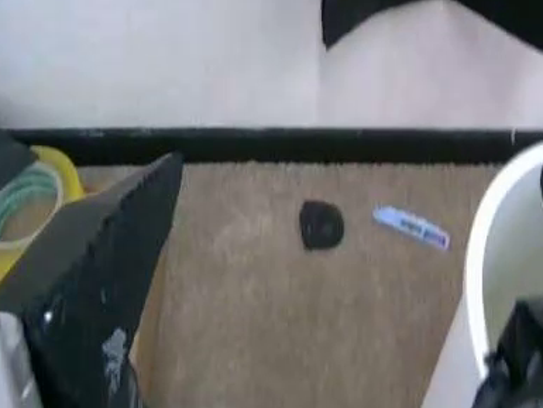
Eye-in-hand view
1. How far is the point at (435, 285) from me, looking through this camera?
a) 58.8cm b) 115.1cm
a
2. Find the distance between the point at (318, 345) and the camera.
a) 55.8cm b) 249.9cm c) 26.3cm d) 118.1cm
a
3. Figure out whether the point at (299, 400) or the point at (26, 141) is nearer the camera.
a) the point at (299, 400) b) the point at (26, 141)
a
